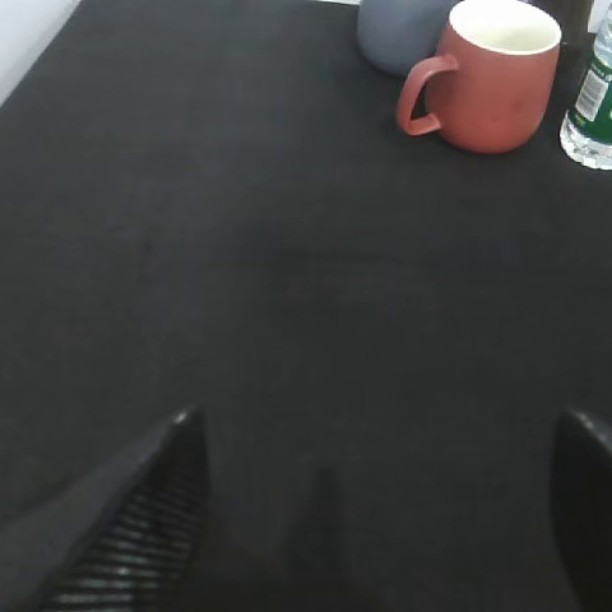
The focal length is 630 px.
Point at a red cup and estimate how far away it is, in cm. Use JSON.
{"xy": [492, 69], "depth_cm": 41.1}
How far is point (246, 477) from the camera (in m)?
0.290
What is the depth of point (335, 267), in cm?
37.9
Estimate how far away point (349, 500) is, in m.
0.287
